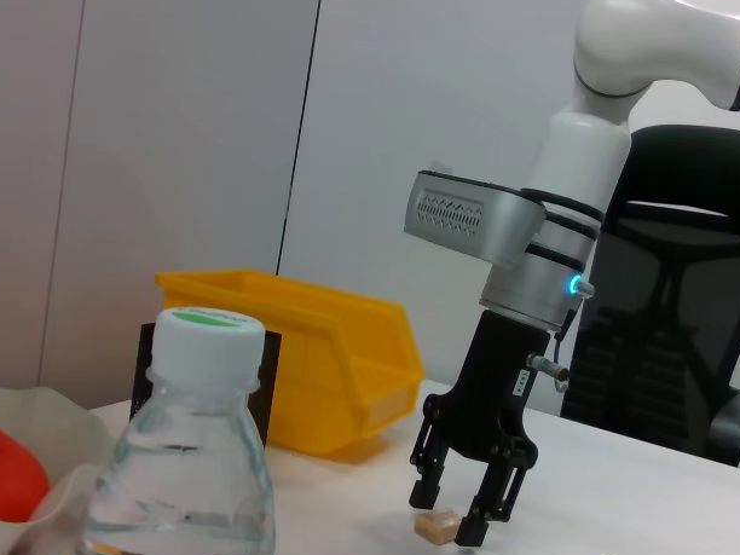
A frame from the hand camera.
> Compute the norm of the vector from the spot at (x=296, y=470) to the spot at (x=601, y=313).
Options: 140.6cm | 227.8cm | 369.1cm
140.6cm
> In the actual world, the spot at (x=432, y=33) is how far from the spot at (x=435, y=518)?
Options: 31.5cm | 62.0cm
62.0cm
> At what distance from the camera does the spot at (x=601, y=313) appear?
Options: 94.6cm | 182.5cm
182.5cm
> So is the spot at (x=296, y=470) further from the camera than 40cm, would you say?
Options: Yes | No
Yes
